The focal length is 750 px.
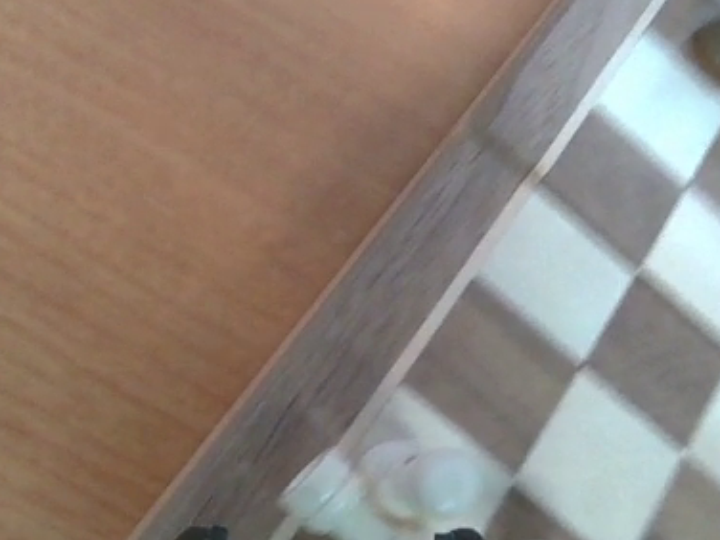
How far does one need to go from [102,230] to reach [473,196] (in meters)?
0.083

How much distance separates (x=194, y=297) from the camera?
0.167m

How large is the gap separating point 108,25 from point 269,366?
0.297 ft

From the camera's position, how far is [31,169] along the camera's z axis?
163mm

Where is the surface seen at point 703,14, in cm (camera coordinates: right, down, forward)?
(9.2, -6.9, 20.8)

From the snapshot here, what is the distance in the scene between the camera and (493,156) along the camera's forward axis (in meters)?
0.172

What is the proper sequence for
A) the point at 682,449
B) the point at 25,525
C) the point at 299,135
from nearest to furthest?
1. the point at 25,525
2. the point at 682,449
3. the point at 299,135

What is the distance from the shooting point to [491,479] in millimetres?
150

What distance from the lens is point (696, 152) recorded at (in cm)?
19.3

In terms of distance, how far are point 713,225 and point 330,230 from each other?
3.69 inches

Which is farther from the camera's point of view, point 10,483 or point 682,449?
point 682,449

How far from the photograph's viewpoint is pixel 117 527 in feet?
0.487

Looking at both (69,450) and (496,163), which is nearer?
(69,450)

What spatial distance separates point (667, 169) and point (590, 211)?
27 mm

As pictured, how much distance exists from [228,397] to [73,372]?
33mm

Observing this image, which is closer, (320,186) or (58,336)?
(58,336)

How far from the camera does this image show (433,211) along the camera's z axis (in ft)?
0.534

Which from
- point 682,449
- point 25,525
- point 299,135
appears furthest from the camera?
point 299,135

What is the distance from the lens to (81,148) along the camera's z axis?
6.63 inches

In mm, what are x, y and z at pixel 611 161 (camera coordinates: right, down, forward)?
(60, -26, 183)

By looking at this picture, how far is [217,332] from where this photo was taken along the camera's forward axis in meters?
0.166

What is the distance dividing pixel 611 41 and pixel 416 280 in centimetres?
8.8

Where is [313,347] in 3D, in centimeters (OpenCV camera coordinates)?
(-0.9, 1.5, 14.6)
